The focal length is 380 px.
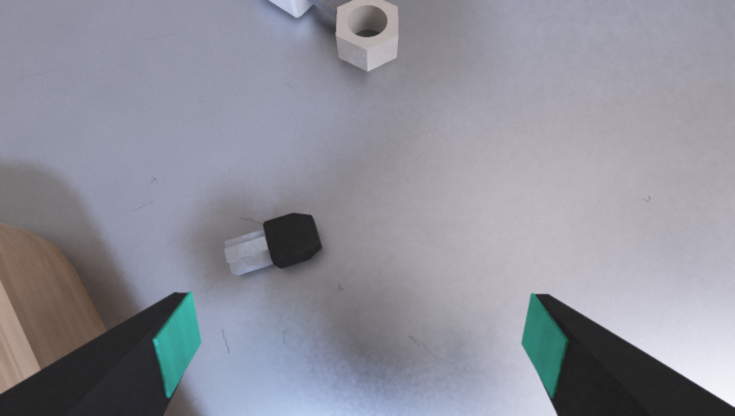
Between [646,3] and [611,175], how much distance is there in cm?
9.1

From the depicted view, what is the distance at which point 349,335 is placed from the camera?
0.432 feet

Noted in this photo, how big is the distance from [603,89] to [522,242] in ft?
0.257

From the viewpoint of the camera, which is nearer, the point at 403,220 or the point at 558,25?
the point at 403,220

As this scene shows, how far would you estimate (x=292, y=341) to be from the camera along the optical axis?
131mm

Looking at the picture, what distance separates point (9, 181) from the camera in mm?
153

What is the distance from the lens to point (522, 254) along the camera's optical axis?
0.456ft

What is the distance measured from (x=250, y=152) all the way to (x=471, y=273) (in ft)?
0.325

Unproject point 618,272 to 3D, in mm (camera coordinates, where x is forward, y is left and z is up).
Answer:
(136, -90, -23)

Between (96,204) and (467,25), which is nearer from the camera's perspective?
(96,204)

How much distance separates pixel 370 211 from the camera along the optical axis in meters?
0.146

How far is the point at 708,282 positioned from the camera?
13.4 cm

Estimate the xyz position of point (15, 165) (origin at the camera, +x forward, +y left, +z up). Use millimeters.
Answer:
(155, 145, 17)

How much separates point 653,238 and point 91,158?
22.2 centimetres

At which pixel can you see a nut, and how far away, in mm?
(364, 20), 168 mm

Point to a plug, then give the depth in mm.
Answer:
[275, 244], 130 mm

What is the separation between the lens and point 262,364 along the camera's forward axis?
12.9cm

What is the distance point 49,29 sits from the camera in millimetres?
178

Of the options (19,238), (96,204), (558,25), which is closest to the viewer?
(19,238)
